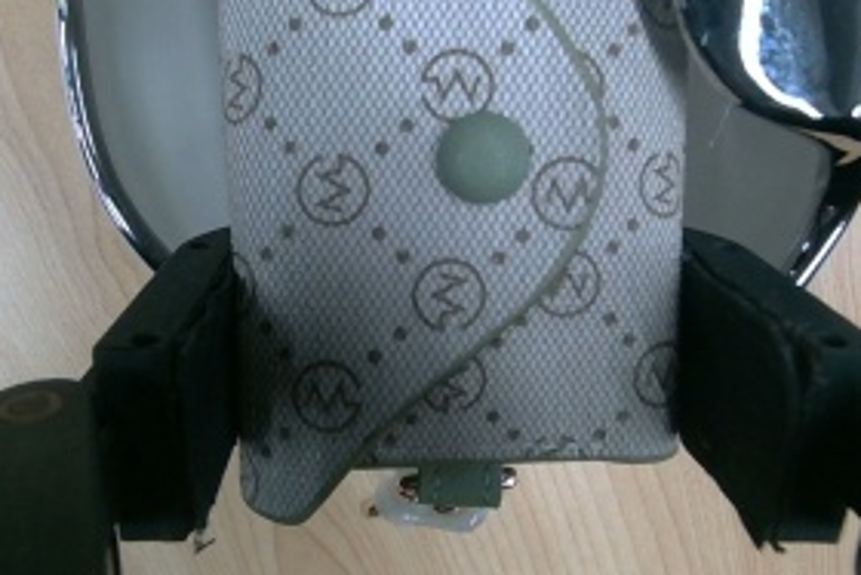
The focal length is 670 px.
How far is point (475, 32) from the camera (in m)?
0.078
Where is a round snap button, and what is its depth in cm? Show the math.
Pixel: (484, 152)
Edge pixels: (440, 137), (523, 178)
Span in the image = √((523 - 440)² + (178 - 137)²) = 93 px
True span ≈ 1.1 cm
Depth = focal length × true span / span in the image = 670 × 1.1 / 93 = 7.9 cm
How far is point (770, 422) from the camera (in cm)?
7.2
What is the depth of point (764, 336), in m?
0.073
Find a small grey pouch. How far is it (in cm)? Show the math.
Pixel: (447, 167)
Edge pixels: (235, 191), (681, 180)
Span in the image = √((681 - 235)² + (191 - 180)²) = 446 px
True span ≈ 5.5 cm
Depth = focal length × true span / span in the image = 670 × 5.5 / 446 = 8.3 cm
